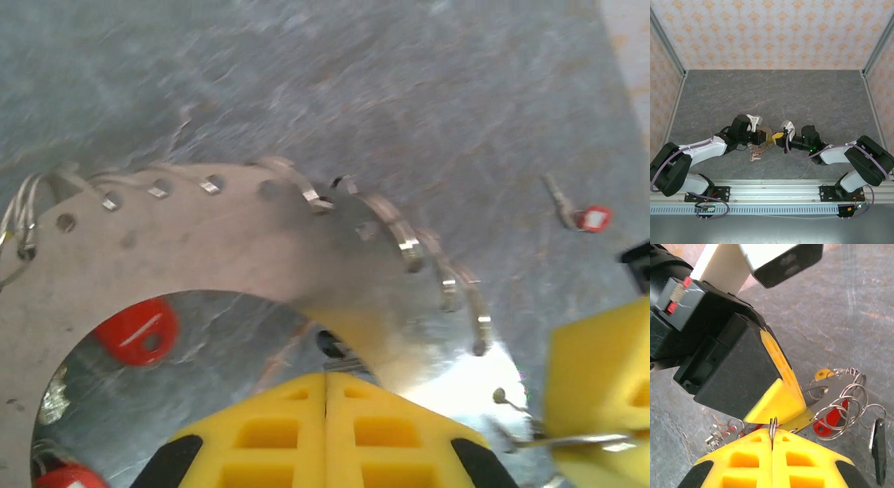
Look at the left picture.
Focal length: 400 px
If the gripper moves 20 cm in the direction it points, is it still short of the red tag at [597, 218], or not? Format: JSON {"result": true}
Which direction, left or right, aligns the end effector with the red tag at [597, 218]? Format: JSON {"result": "right"}
